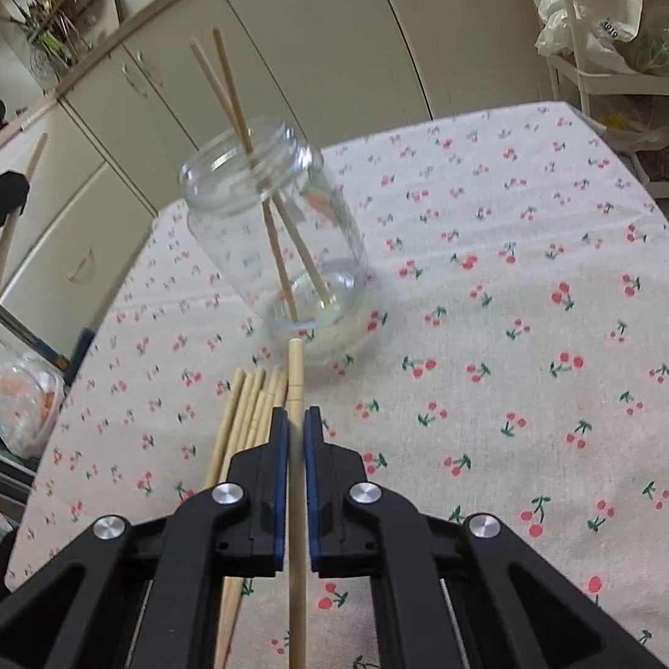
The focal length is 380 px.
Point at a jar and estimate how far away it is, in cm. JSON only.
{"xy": [227, 188], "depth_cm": 17.0}
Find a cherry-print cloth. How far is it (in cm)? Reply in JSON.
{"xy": [541, 366], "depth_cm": 15.9}
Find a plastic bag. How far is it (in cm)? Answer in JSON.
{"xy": [24, 386], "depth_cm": 61.0}
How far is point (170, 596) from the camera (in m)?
0.050
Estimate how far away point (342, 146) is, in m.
0.375
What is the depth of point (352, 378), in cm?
20.9
